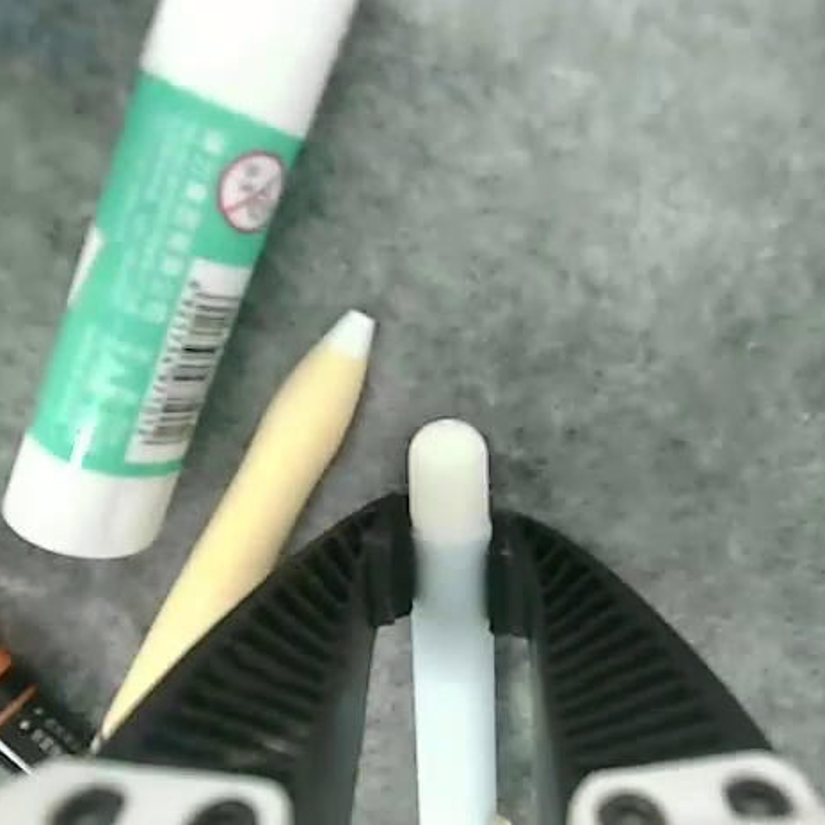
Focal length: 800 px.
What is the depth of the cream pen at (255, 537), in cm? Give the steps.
Actual size ≈ 1.0 cm
Edge pixels: (214, 515), (279, 550)
Size in the image = √((279 − 214)² + (550 − 515)²) = 74 px
Distance from the camera = focal length × actual size / size in the image = 800 × 1.0 / 74 = 10.8 cm
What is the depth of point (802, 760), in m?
0.125
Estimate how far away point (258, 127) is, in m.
0.091
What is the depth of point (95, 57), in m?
0.104
